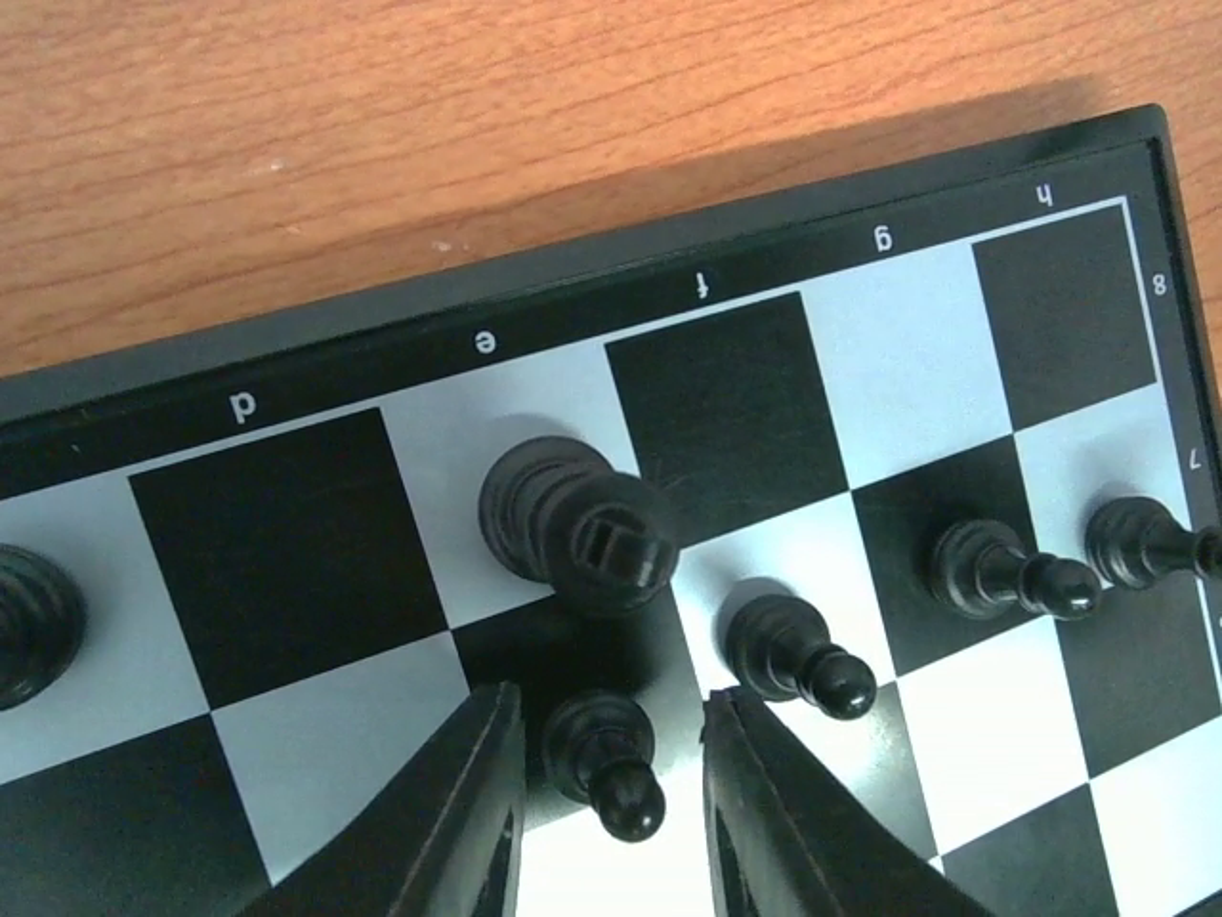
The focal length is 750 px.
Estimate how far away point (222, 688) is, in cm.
9.5
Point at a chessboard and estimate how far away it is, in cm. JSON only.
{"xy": [854, 363], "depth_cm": 11.4}
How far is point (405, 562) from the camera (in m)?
0.100
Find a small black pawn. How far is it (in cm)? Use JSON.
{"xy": [986, 574], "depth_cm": 11.0}
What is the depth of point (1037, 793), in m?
0.126
